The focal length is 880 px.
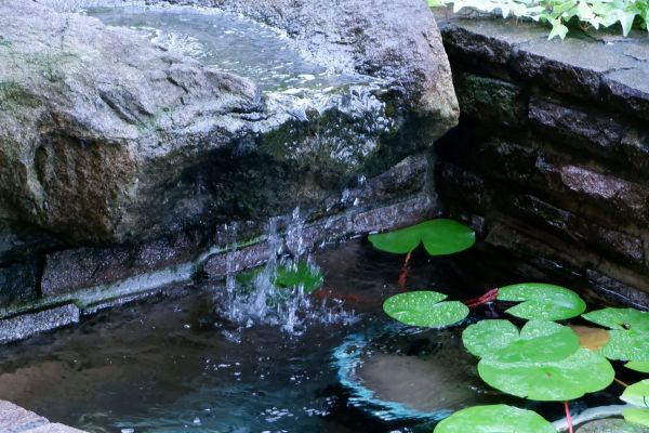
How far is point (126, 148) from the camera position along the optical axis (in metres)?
1.92

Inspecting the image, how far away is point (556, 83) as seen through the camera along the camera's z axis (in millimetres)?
2637

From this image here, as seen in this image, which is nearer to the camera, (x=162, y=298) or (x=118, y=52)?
(x=118, y=52)

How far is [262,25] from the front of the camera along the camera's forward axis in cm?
273

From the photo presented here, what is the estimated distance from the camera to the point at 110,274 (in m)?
2.38

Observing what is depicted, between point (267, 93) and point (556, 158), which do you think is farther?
point (556, 158)

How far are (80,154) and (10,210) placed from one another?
0.21 meters

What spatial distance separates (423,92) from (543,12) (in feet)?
2.70

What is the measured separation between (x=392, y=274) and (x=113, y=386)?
100 centimetres

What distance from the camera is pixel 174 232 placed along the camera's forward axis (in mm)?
2357

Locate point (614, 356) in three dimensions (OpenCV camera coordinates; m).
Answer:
(0.74, 0.36, 2.25)

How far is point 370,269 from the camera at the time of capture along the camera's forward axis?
9.06ft

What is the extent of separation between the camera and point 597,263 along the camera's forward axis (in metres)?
2.69

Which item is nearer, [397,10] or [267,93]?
[267,93]

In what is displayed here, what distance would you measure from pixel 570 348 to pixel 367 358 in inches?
20.1

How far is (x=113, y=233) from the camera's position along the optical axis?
203 cm

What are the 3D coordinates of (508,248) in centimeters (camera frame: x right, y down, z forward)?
(61, 11, 291)

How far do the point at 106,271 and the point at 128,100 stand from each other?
1.93 ft

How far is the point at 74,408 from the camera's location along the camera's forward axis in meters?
1.98

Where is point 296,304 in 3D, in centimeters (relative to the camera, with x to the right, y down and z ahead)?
(-8, 25, 252)

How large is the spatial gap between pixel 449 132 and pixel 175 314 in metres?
1.19
